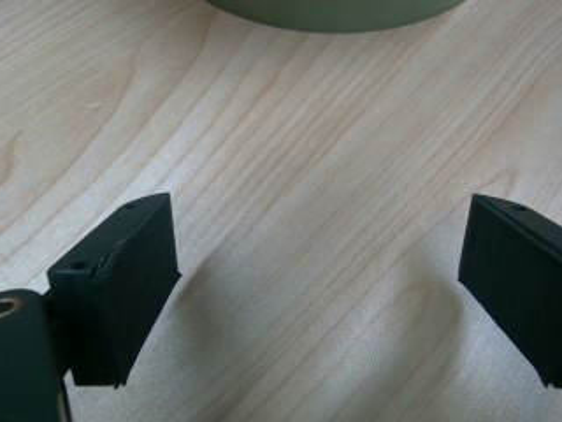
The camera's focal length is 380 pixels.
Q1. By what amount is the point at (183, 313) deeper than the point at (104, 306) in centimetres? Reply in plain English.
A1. Depth difference is 4.1 cm.

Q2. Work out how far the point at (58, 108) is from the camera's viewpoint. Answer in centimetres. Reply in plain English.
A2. Roughly 13.7 cm.

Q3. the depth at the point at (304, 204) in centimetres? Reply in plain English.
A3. Estimated at 11.8 cm.

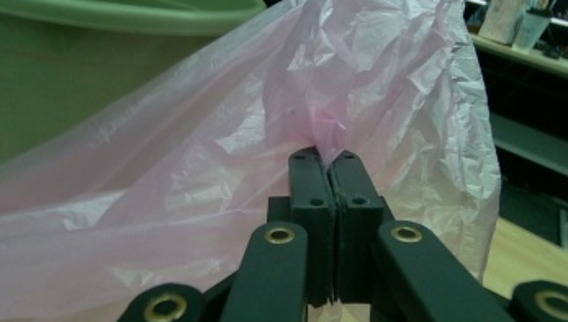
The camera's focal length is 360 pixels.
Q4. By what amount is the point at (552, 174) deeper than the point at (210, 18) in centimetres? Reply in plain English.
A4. Depth difference is 166.4 cm.

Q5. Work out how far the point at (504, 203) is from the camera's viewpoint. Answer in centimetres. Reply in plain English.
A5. Roughly 179.6 cm.

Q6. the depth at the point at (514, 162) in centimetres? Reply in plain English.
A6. Estimated at 194.2 cm.

